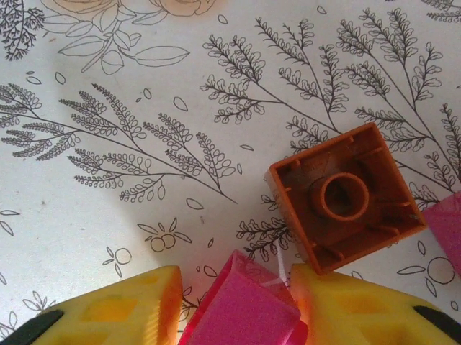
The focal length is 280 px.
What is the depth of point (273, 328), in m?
0.063
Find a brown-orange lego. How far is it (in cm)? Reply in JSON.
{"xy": [343, 197], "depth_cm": 8.4}
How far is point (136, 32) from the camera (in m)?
0.107
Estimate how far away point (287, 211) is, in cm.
7.9
